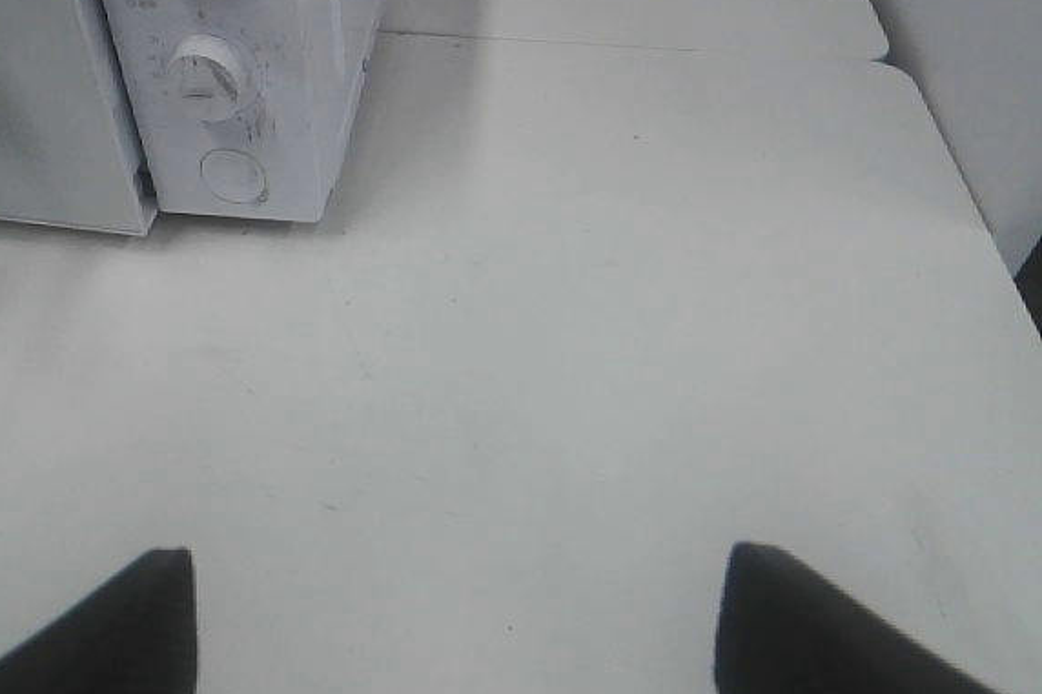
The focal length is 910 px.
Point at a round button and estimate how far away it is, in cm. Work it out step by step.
Pixel: (234, 173)
Opposite edges: (203, 176), (265, 176)
Span in the image = 265 - 203 = 62 px
True span ~ 3.4 cm
Depth = focal length * true span / span in the image = 910 * 3.4 / 62 = 49.9 cm
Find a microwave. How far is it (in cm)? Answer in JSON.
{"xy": [97, 101], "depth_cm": 47.0}
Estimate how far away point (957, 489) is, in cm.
43.3
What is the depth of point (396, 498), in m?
0.419
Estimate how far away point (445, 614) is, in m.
0.382
